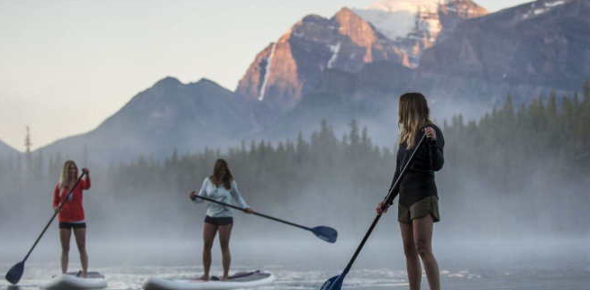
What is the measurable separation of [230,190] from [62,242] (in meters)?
3.97

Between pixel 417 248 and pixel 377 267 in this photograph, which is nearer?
pixel 417 248

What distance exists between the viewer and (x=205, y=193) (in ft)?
59.4

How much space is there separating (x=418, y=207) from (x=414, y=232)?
1.01 ft

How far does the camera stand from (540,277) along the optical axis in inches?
867

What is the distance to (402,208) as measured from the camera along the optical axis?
405 inches

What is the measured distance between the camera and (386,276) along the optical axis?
23.9m

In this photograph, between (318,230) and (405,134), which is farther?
(318,230)

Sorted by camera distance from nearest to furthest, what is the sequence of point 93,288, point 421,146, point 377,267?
point 421,146, point 93,288, point 377,267

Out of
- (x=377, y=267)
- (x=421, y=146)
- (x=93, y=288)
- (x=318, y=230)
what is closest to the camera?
(x=421, y=146)

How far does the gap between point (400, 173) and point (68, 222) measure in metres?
10.6

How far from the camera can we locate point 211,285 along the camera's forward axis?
61.1 feet

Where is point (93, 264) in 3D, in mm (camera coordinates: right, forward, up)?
(-9002, 38148, -5327)

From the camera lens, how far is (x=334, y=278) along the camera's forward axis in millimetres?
11405

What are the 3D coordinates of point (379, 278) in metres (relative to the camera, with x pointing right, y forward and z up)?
(2.26, 22.63, -3.57)

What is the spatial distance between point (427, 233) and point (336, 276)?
6.05 ft

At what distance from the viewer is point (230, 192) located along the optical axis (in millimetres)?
18104

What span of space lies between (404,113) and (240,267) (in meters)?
23.0

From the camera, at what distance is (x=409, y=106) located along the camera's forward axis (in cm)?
1038

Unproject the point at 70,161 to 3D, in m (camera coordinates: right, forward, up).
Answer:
(-5.00, 19.06, -0.37)

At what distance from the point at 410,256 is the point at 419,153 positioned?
52.8 inches

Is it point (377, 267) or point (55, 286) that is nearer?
point (55, 286)

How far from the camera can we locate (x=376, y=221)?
419 inches
